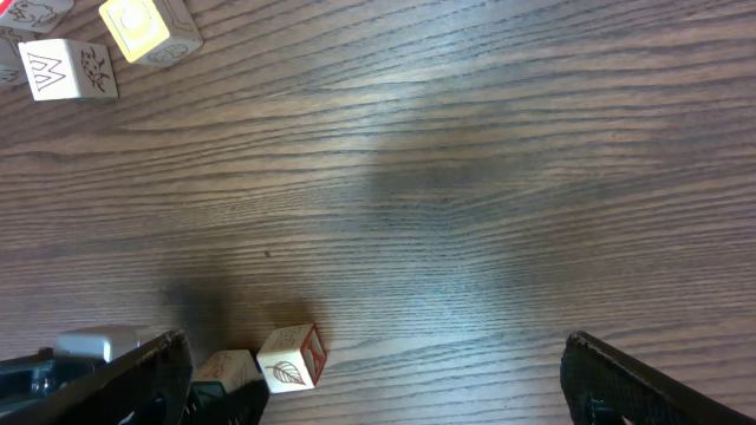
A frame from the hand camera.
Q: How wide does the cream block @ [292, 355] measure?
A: About 44 mm
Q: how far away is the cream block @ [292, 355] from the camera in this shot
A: About 233 mm
